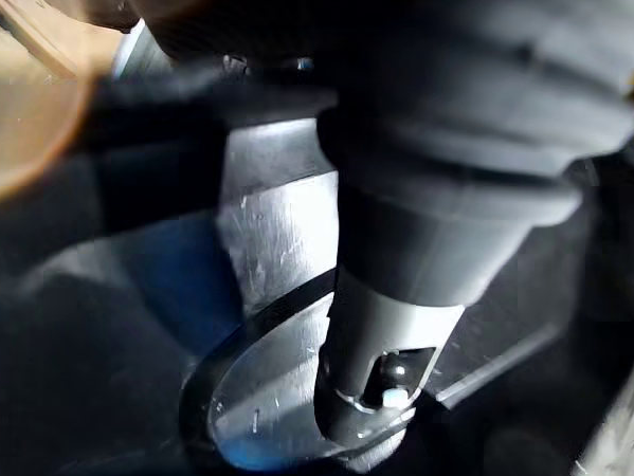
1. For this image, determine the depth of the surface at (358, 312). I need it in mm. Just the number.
78
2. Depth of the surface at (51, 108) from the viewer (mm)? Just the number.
139
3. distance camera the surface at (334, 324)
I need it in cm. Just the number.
8.6
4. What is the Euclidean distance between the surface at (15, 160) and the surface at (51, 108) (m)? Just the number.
0.041
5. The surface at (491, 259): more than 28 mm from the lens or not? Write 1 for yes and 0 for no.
1
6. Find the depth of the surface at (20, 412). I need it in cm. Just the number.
13.7
